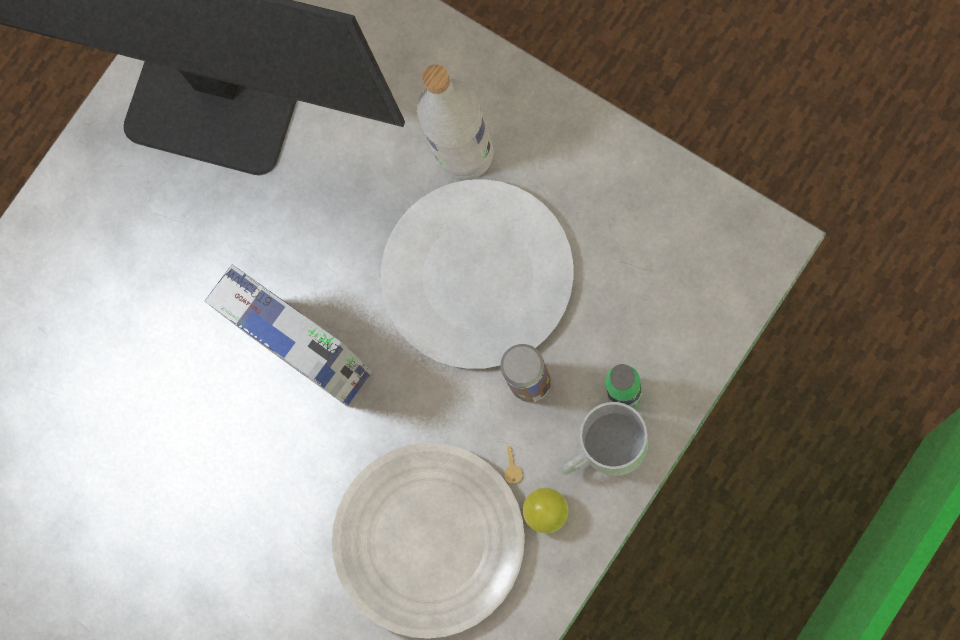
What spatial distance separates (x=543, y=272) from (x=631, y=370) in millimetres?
227

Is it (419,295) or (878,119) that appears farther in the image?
(878,119)

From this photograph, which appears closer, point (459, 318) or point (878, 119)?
point (459, 318)

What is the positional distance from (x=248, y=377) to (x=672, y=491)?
103.8cm

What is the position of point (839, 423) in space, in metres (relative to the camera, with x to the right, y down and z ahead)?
(0.635, 0.183, 2.975)

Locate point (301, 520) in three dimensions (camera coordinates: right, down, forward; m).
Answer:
(-0.229, 0.257, 2.157)

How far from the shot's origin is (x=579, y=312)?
2.172 m

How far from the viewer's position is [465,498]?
2.136 meters

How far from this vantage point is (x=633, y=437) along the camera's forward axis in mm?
2129

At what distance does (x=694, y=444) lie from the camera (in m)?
2.995

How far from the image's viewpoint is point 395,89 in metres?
2.257

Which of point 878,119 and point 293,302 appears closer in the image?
point 293,302

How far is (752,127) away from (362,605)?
1381 mm

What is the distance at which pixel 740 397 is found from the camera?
3.003 metres

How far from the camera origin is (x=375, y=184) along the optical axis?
2234 millimetres

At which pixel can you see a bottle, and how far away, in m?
(623,385), 2.012 m

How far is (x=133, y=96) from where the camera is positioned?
228.4 cm

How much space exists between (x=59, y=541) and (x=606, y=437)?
2.367 ft
